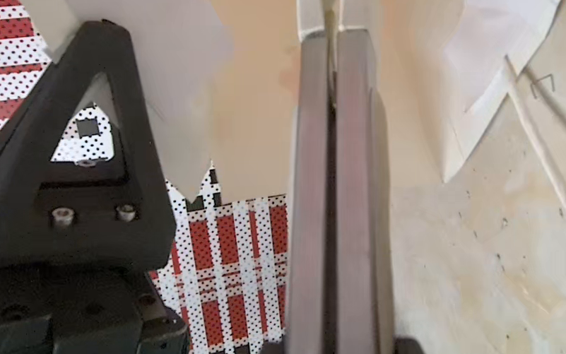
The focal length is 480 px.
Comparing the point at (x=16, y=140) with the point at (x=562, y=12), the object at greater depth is the point at (x=16, y=140).
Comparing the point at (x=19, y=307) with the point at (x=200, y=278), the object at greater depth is the point at (x=200, y=278).
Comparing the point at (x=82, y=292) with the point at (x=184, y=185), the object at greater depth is the point at (x=184, y=185).
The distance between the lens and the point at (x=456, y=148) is 23.0 centimetres.
